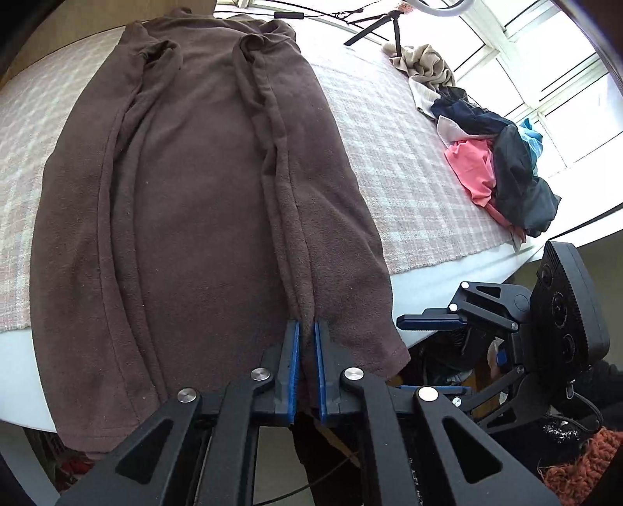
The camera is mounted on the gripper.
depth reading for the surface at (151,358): 4.5 inches
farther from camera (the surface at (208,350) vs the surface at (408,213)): the surface at (408,213)
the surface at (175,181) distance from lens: 5.8 inches
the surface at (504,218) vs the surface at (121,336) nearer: the surface at (121,336)
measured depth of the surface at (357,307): 5.4 inches
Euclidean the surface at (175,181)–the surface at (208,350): 4.6 inches
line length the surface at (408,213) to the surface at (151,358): 10.3 inches
